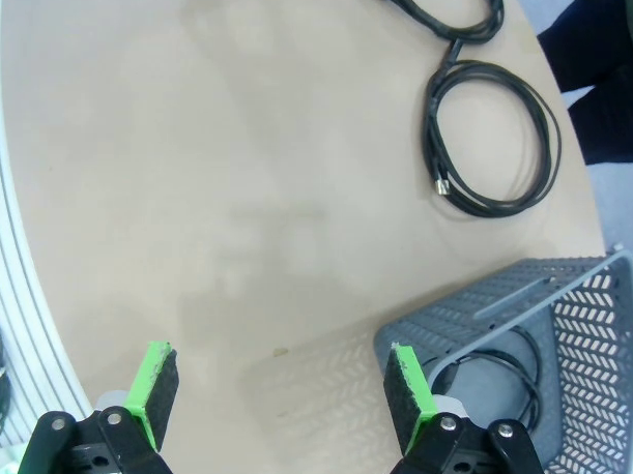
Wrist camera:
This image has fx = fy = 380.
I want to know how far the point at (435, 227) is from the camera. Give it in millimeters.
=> 333
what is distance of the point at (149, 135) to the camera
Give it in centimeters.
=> 29.2
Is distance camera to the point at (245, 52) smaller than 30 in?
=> Yes.
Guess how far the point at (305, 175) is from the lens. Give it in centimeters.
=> 31.4
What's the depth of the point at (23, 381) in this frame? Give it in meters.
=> 0.387
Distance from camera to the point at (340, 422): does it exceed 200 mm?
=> Yes.
